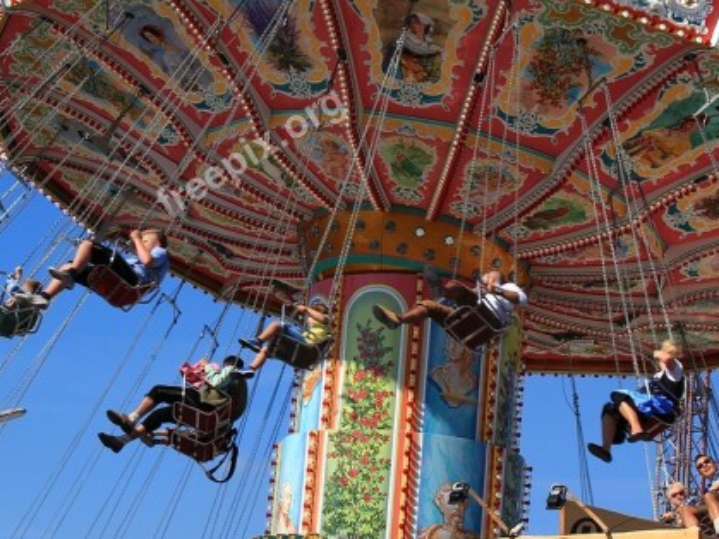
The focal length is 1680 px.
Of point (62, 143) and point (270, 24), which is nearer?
point (270, 24)

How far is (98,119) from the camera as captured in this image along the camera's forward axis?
17.8 m

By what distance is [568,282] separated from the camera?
19.1 meters

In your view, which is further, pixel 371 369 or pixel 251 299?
pixel 251 299

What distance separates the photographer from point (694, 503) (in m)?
17.9

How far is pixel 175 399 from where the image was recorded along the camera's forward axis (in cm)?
1550

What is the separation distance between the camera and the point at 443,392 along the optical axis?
1685 cm

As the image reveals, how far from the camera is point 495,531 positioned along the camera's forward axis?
1677cm

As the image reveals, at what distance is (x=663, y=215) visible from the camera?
58.3 ft

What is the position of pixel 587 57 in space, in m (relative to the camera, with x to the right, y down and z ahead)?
(2.07, -1.92, 15.25)

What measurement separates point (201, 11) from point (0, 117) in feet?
11.8

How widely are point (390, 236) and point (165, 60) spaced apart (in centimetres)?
298

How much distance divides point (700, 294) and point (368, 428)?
5.13m

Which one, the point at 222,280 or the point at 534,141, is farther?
the point at 222,280

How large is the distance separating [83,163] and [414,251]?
4062 millimetres

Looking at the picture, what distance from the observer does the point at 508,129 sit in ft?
53.7

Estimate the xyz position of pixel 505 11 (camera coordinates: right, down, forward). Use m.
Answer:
(1.28, -2.27, 14.76)

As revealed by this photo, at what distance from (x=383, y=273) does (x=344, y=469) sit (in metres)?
2.15

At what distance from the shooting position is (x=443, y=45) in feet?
50.5

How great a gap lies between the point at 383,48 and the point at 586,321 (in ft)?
19.4

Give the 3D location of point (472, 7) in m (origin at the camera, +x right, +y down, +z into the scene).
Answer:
(1.00, -2.32, 14.85)
